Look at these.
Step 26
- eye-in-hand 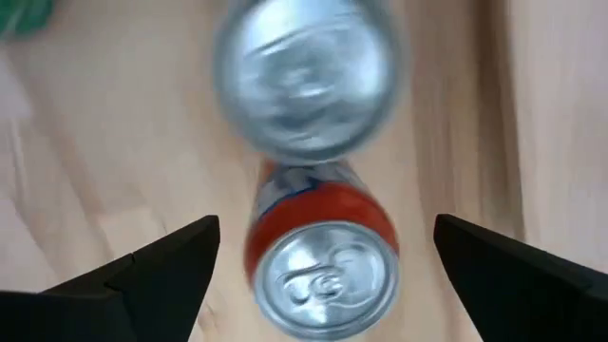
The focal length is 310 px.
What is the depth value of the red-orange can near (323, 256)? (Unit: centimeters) 11.6 cm.
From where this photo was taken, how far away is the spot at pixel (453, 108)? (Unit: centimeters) 21.1 cm.
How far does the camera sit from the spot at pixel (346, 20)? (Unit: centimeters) 9.1 cm.
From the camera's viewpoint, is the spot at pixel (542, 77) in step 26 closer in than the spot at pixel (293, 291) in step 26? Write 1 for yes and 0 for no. 0
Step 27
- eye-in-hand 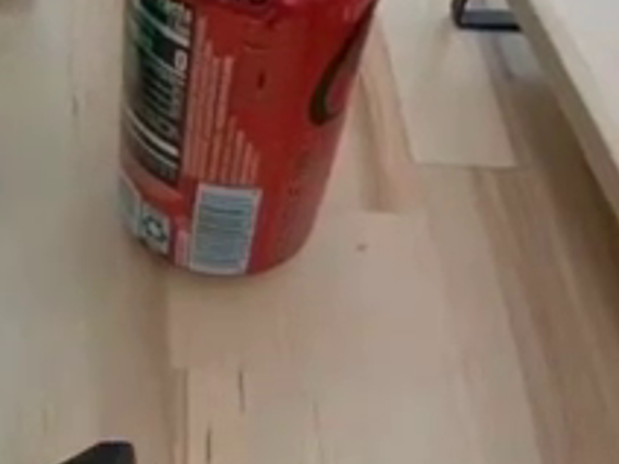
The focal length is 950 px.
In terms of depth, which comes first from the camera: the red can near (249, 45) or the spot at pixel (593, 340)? The red can near (249, 45).
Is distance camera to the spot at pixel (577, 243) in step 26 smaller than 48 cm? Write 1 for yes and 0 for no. 1
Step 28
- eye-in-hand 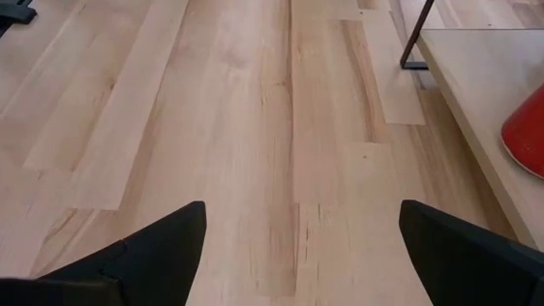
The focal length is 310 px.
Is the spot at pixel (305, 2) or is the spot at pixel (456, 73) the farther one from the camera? The spot at pixel (305, 2).
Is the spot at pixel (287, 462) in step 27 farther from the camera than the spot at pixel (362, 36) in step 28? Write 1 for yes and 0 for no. 0
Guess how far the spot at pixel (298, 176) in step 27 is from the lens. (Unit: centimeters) 27.2 cm.
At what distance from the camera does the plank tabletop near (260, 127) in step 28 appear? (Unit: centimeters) 30.0 cm.
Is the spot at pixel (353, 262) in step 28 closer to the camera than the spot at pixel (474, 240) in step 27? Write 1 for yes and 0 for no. 1
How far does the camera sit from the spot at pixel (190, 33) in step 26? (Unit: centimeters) 18.7 cm.
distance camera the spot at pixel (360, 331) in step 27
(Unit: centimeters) 30.3 cm.
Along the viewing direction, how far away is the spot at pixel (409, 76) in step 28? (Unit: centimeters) 35.0 cm.
